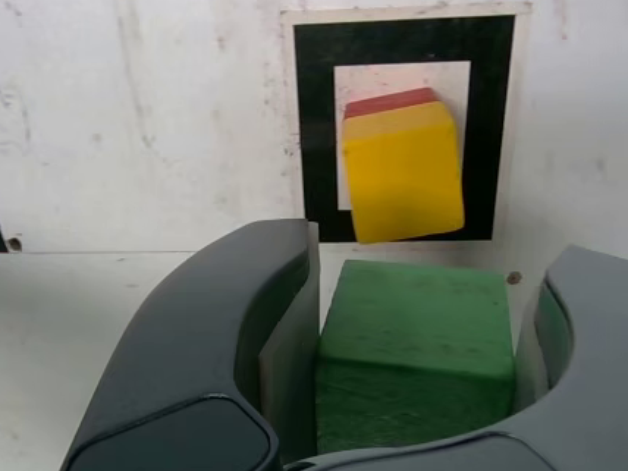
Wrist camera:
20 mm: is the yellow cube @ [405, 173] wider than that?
yes

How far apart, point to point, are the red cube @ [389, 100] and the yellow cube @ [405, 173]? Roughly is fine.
48 mm

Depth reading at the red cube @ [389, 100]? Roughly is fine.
255 mm

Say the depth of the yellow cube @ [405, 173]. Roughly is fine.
227 mm

